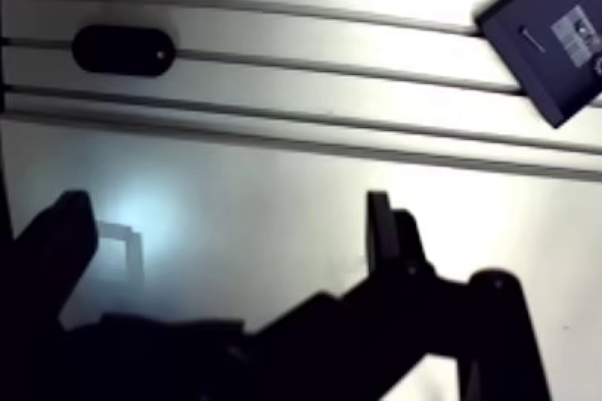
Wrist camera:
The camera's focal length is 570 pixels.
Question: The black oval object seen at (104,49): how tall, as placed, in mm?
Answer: 20 mm.

